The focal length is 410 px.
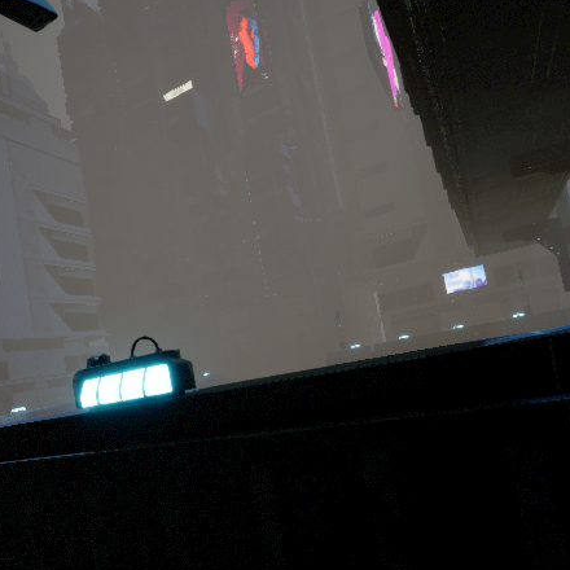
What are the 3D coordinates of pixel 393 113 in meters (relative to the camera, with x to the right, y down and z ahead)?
(15.87, -24.41, 61.32)

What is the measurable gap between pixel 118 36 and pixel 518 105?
8903 centimetres

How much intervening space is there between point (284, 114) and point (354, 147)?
13.8 meters

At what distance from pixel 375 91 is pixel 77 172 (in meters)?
52.3

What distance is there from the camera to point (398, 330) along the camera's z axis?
58.1m

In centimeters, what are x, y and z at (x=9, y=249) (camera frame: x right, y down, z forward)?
(-3896, -461, 6424)

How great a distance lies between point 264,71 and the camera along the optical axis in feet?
237

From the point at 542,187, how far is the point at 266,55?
6164cm

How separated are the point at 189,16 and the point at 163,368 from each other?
282 ft

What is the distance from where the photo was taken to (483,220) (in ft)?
79.3

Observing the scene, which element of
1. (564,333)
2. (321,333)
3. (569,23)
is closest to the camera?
(564,333)

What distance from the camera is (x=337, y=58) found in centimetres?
6653

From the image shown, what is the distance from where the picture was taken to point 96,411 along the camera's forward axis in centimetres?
402

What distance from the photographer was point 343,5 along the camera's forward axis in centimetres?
6641

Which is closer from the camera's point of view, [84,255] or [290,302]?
[290,302]

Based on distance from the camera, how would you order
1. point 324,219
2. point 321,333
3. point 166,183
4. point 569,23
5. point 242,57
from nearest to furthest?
point 569,23, point 321,333, point 324,219, point 242,57, point 166,183

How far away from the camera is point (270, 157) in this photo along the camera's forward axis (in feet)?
217

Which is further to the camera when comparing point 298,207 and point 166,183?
point 166,183

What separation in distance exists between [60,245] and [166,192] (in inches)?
787

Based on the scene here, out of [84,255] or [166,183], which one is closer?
[84,255]

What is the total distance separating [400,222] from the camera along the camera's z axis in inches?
2339

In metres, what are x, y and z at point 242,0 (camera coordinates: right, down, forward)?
(-6.17, -44.66, 71.88)

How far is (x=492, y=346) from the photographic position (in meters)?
2.45
